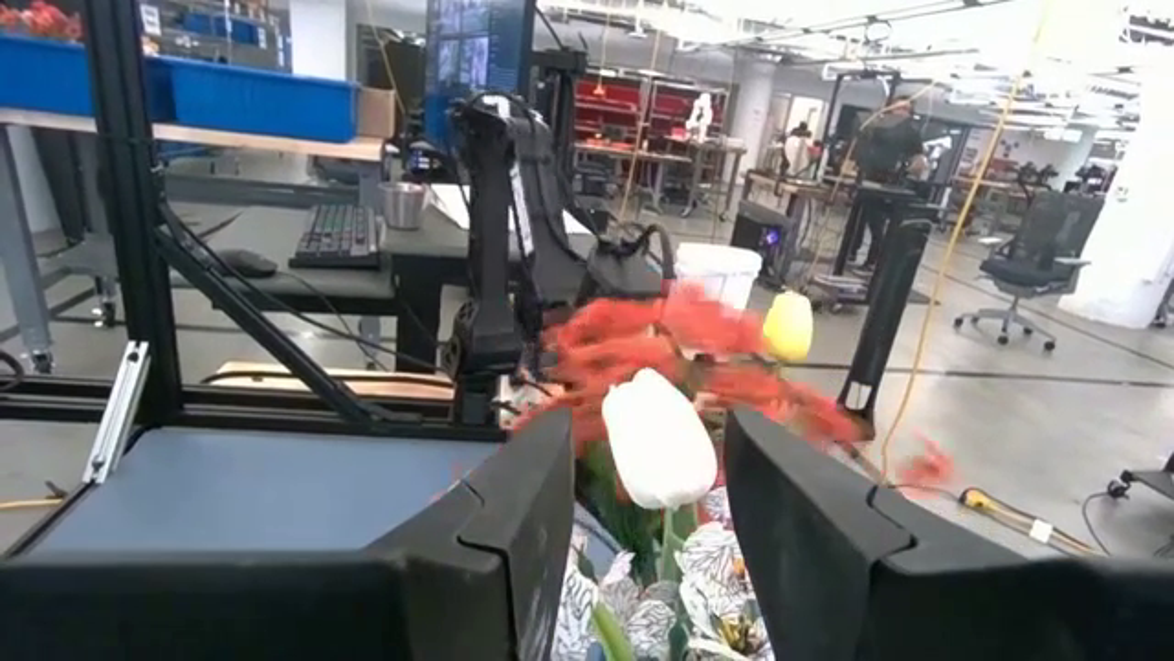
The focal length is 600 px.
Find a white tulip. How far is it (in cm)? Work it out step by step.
Location: (657, 439)
Endpoints: (626, 382), (687, 503)
Size in pixels = √((687 − 626)² + (503 − 382)²) = 136 px
Real size ≈ 4.7 cm
Depth = focal length × real size / size in pixels = 600 × 4.7 / 136 = 20.7 cm
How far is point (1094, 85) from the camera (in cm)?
415.8
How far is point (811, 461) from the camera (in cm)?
8.1
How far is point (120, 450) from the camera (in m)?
0.62
